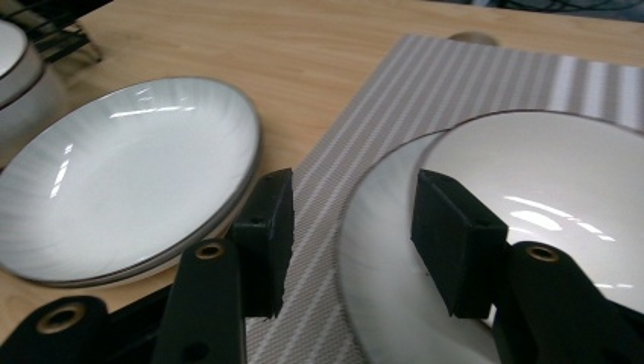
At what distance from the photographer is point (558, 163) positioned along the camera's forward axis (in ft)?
0.51

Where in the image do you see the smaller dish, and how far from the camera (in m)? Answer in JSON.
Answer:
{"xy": [546, 175], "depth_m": 0.161}

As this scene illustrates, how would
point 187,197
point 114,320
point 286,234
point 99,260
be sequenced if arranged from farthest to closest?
point 187,197
point 99,260
point 286,234
point 114,320

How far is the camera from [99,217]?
0.23 meters

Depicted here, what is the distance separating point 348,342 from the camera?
0.17 m

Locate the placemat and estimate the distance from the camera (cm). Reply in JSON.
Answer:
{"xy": [471, 84], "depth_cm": 29.0}

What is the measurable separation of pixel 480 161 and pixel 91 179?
0.27 meters

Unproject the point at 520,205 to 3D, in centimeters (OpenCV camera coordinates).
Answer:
(9.8, 1.2, 16.1)

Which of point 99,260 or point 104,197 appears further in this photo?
point 104,197

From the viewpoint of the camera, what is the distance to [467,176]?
154 mm

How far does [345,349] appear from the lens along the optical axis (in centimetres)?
16.6

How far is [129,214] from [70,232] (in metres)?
0.04

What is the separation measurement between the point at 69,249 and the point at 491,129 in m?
0.25

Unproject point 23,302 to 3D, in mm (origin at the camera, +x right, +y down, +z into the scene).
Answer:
(-186, 76, 204)

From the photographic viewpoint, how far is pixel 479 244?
0.07 meters

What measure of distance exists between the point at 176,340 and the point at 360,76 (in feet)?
0.99

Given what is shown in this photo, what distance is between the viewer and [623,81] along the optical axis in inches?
10.62

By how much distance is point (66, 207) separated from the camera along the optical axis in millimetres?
233

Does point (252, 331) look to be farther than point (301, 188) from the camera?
No
